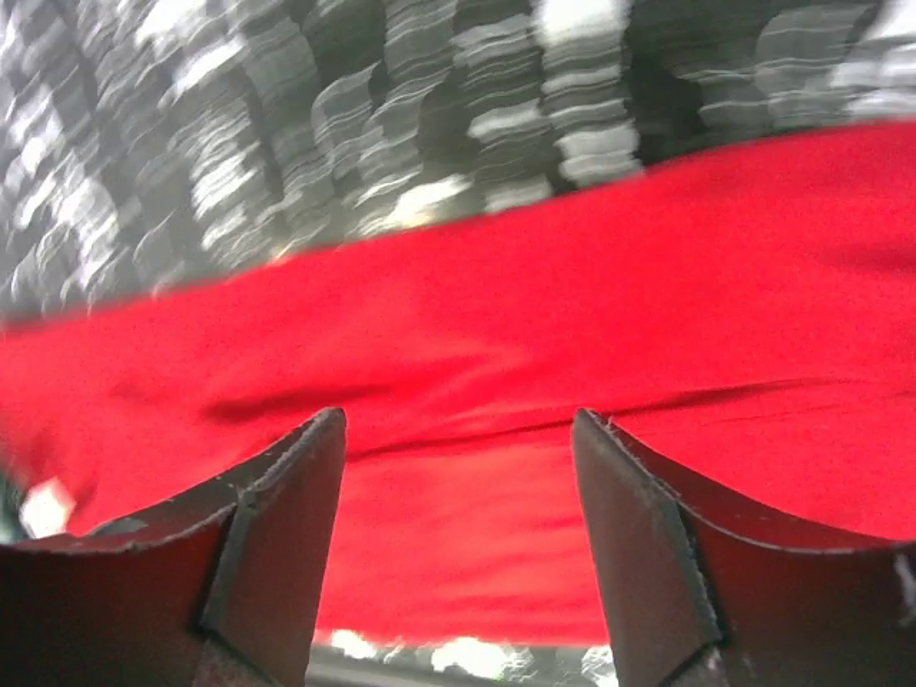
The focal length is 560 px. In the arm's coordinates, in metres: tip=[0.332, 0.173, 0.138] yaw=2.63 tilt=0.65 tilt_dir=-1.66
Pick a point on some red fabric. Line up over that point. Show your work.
Red fabric: at (720, 301)
Where the gripper would land: (537, 319)
Gap right in the image ≈ 0.079 m
Gap up in the image ≈ 0.013 m
Image right, in the arm's axes = (cos(yaw), sin(yaw)) = (cos(2.63), sin(2.63)) = (-0.872, 0.490)
Image up, in the arm's axes = (-sin(yaw), cos(yaw)) = (-0.490, -0.872)
Move = gap right * image right + gap up * image up = 0.079 * (-0.872, 0.490) + 0.013 * (-0.490, -0.872) = (-0.075, 0.027) m
New position = tip + move = (0.332, 0.173) + (-0.075, 0.027) = (0.257, 0.200) m
Distance to move = sqrt((-0.075)^2 + 0.027^2) = 0.080 m
Lined up before the move (within 0.02 m)? 0.080 >= 0.02, so no
